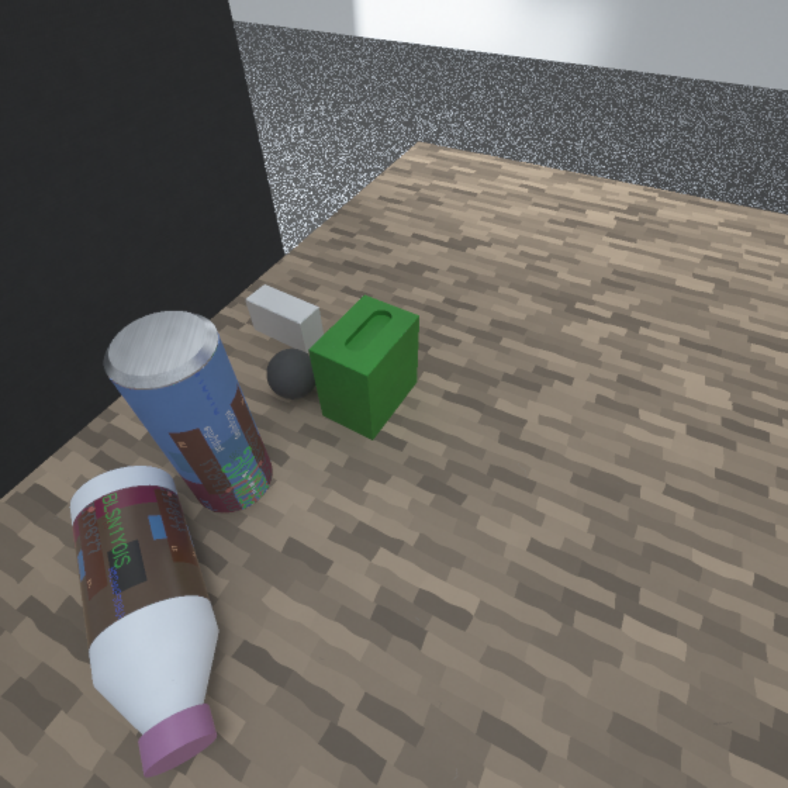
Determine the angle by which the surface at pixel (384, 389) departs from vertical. 0°.
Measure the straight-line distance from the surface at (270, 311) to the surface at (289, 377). 7.8 cm.
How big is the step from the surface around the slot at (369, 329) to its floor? 0.5 cm.
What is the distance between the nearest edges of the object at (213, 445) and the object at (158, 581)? 0.6 cm.
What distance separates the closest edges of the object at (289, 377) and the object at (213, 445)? 4.2 cm.
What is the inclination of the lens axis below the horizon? 50°.
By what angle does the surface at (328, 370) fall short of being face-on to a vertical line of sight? 90°.
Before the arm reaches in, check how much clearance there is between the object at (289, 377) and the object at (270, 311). 2.2 cm.
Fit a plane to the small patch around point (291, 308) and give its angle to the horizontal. 0°.
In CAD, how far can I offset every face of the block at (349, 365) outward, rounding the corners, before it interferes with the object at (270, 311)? 5.2 cm.
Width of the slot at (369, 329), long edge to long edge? 1.5 cm.
